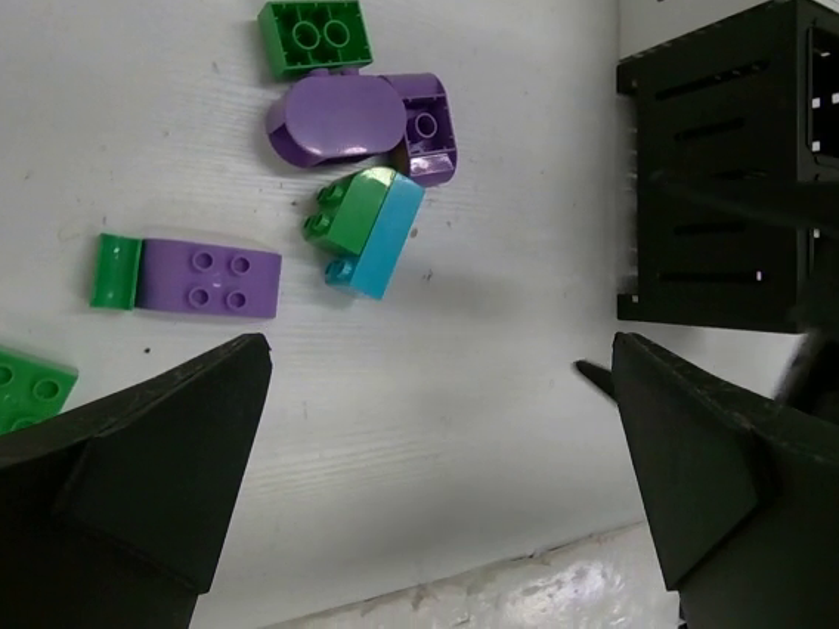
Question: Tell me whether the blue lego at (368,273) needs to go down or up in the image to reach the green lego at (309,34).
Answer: up

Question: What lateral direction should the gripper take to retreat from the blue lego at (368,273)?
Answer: right

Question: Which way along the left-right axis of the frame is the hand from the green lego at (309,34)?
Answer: right

